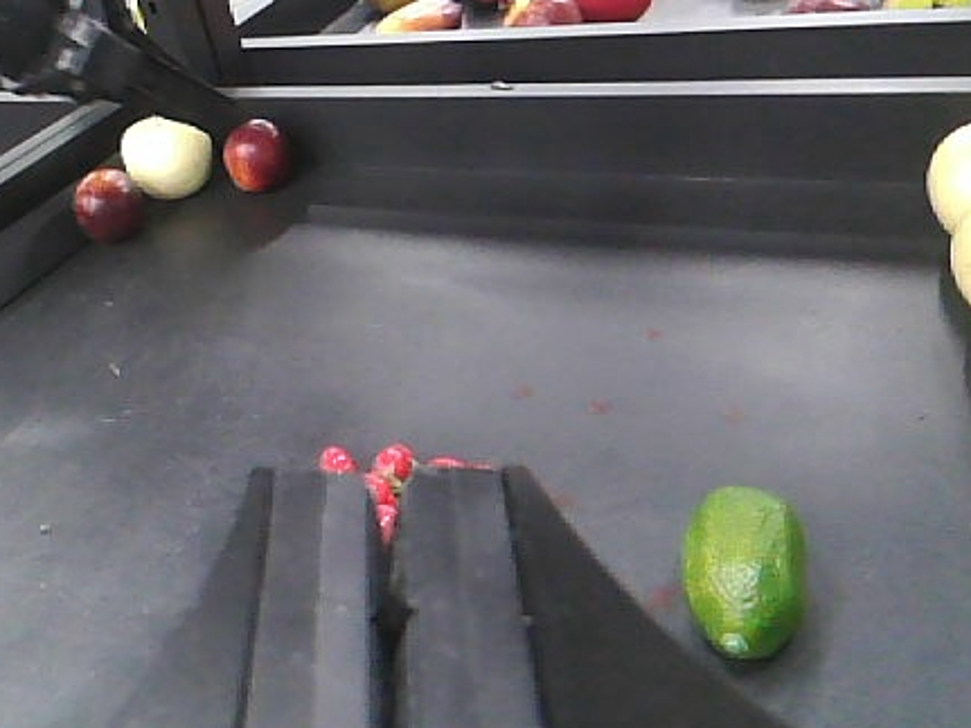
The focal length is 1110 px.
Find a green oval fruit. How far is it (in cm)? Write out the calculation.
Pixel: (746, 580)
Edges: (744, 487), (744, 659)
Apparent span = 659 − 487 = 172 px
True span ≈ 7.4 cm
Depth = focal length × true span ÷ apparent span = 1110 × 7.4 ÷ 172 = 47.8 cm
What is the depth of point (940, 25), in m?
0.819
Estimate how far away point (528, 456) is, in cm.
61.5
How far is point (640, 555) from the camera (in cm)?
53.5
